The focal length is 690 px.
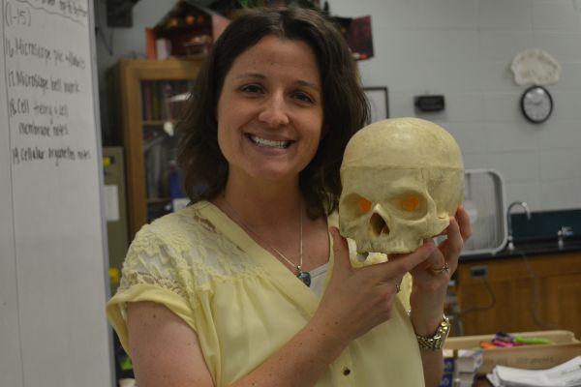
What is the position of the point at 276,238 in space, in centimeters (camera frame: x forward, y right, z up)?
(137, -3, -9)

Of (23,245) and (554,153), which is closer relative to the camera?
(23,245)

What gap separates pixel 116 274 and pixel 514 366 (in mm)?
2423

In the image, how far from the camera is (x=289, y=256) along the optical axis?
134cm

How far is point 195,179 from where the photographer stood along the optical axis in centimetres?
146

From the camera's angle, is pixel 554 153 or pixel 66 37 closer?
pixel 66 37

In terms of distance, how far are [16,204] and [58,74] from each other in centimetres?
41

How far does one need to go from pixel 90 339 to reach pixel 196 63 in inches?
118

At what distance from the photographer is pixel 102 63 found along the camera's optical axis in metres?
4.86

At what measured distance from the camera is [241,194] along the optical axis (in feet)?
4.48

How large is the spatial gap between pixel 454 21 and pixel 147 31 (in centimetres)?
226

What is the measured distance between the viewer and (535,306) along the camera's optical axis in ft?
14.7

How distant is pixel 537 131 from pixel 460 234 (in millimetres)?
4350

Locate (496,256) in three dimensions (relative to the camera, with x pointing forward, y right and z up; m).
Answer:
(4.37, 1.29, -0.40)

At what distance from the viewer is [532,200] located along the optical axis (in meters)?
5.24

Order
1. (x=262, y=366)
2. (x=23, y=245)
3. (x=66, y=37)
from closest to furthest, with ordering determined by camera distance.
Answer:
1. (x=262, y=366)
2. (x=23, y=245)
3. (x=66, y=37)

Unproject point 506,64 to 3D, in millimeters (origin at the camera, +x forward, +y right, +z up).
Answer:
(5230, 1631, 974)

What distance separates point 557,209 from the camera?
529 cm

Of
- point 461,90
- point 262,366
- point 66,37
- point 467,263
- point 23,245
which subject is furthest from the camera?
point 461,90

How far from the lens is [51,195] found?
1533 millimetres

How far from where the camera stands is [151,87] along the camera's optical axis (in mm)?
4520

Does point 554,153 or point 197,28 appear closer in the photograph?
point 197,28

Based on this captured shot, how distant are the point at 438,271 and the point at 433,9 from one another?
4.21 m
